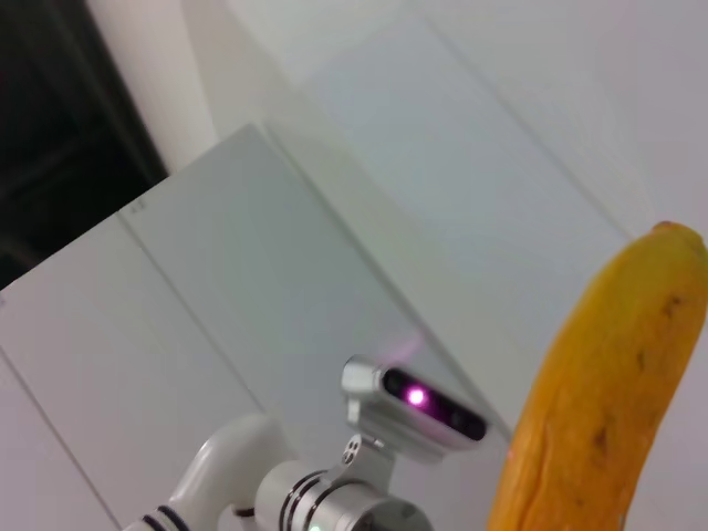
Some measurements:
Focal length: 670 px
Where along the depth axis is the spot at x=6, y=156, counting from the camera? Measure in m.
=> I'd say 3.158 metres.
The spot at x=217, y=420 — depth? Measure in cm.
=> Roughly 130.2 centimetres from the viewpoint.
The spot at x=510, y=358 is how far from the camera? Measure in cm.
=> I'd say 97.4 centimetres.
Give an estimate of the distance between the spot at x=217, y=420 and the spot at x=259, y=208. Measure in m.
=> Approximately 0.428 metres.
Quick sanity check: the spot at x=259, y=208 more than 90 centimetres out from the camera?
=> yes
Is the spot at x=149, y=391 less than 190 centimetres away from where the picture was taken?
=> yes
